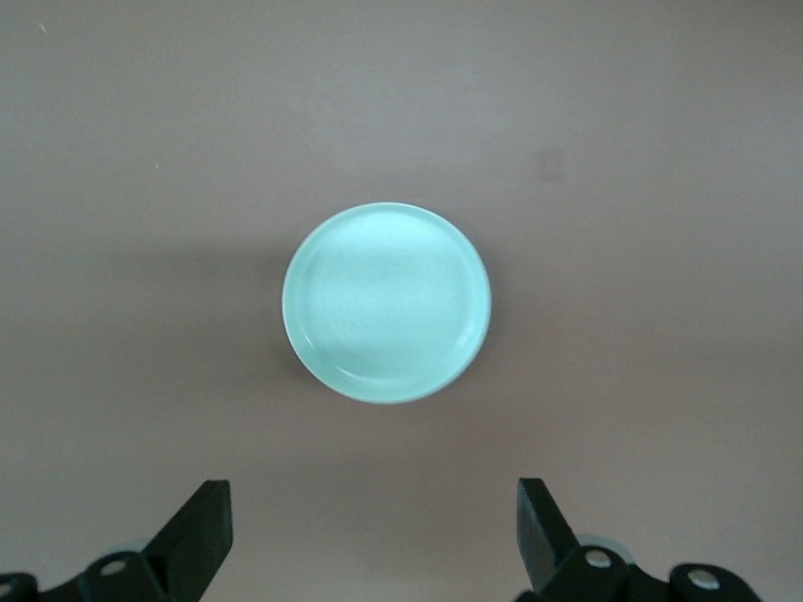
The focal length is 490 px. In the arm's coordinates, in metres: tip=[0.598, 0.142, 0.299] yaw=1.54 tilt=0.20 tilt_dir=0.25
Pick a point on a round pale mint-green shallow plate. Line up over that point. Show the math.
Round pale mint-green shallow plate: at (385, 294)
Where the gripper would land: (376, 287)
Offset right in the picture ≈ 0.009 m
Offset up in the picture ≈ -0.007 m
Picture right, in the arm's axes = (cos(yaw), sin(yaw)) = (cos(1.54), sin(1.54)) = (0.031, 1.000)
Picture up, in the arm's axes = (-sin(yaw), cos(yaw)) = (-1.000, 0.031)
Move = offset right × picture right + offset up × picture up = 0.009 × (0.031, 1.000) + (-0.007) × (-1.000, 0.031) = (0.007, 0.009) m
Goal = tip + move = (0.598, 0.142) + (0.007, 0.009) = (0.605, 0.151) m
Length of the move = √(0.007² + 0.009²) = 0.011 m
Lined up before the move (within 0.02 m)? 0.011 < 0.02, so yes
